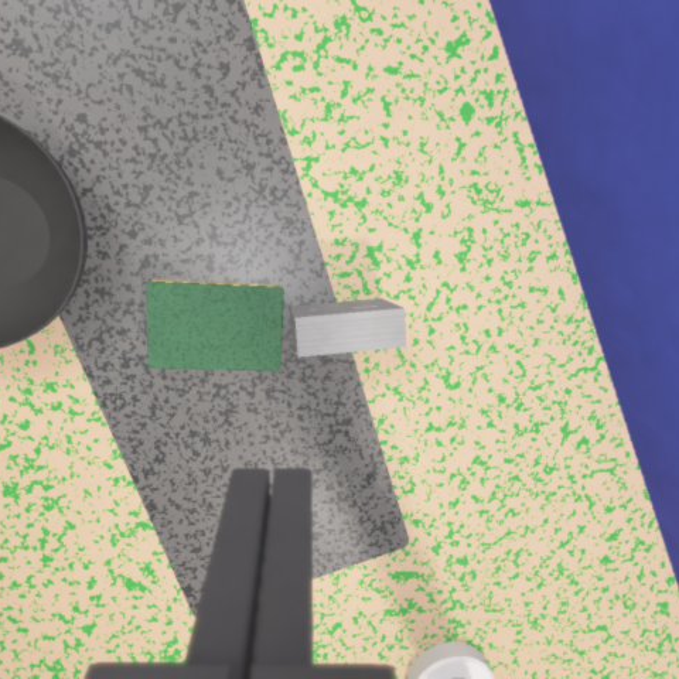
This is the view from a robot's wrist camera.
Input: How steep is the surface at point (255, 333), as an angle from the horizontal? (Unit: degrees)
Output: 0°
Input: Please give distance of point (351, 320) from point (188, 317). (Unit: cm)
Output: 13.2 centimetres
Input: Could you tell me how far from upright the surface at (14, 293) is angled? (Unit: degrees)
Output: 66°
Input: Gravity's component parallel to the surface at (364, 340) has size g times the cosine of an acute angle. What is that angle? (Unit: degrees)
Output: 90°
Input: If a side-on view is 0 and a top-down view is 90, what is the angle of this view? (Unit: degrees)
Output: 75°
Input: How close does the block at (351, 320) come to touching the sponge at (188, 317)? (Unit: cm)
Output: 0.6 centimetres
